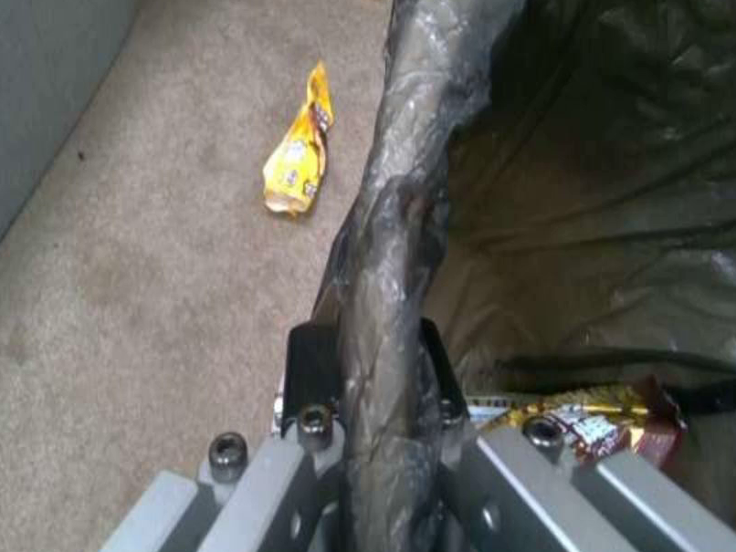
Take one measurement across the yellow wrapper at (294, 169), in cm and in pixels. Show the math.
True size ≈ 16.3 cm
Endpoints: (274, 210), (330, 98)
Size in the image = sqrt((330 - 274)^2 + (210 - 98)^2) = 125 px
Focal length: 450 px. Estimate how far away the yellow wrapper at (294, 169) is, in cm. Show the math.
Distance from the camera = focal length * true size / size in the image = 450 * 16.3 / 125 = 58.7 cm
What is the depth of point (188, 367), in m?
0.47
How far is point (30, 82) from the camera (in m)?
0.50
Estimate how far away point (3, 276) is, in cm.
49.8
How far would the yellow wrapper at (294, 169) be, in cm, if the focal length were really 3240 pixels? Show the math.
Distance from the camera = focal length * true size / size in the image = 3240 * 16.3 / 125 = 422.5 cm
